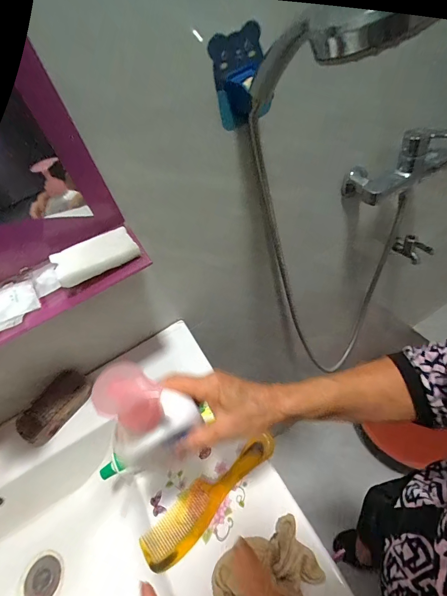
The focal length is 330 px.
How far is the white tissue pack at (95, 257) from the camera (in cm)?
41.1
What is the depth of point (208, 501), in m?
0.43
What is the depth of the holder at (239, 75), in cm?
41.5
